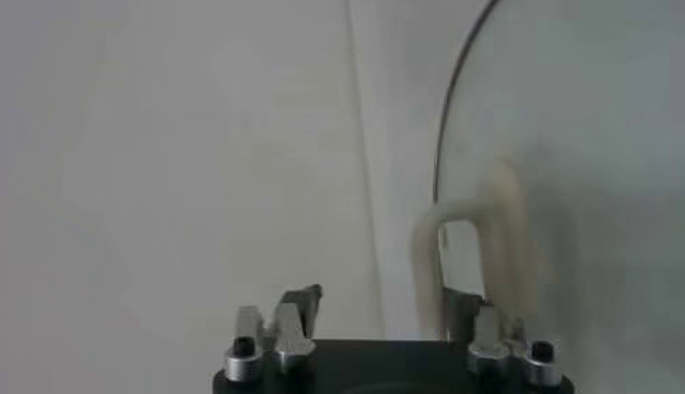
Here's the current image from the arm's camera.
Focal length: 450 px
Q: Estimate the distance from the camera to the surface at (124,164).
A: 53.1 centimetres.
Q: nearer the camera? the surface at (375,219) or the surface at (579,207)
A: The surface at (579,207).
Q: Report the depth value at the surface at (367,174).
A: 55.7 centimetres.
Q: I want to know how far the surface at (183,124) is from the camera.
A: 54.3 centimetres.
